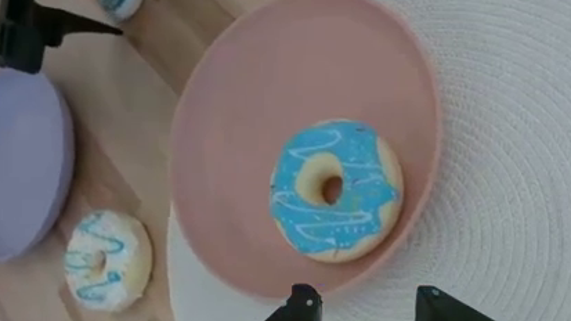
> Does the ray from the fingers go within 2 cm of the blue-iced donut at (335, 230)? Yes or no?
no
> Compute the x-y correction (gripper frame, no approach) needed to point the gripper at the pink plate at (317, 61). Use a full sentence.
To line the gripper up with the pink plate at (317, 61) in its own frame, it should move 1.7 cm left and 5.3 cm up.
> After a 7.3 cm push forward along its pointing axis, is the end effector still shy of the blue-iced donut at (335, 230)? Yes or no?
yes
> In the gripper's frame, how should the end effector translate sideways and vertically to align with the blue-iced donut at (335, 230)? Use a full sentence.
The alignment correction needed for the blue-iced donut at (335, 230) in the gripper's frame is 0.6 cm left and 3.4 cm down.
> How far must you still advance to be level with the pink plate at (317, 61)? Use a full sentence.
In the pointing direction, the distance still to close between the jaws and the pink plate at (317, 61) is 22.0 cm.
